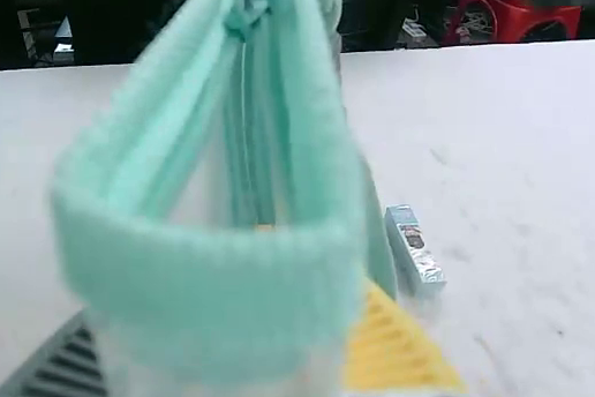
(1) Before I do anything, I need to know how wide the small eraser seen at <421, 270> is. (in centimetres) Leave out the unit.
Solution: 2.0
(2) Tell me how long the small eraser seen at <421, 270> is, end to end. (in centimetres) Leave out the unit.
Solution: 5.9
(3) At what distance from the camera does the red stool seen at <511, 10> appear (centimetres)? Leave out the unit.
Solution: 142.0
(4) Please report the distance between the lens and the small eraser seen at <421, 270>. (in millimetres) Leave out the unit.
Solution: 303
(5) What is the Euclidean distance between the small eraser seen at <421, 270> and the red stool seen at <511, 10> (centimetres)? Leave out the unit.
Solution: 135.7
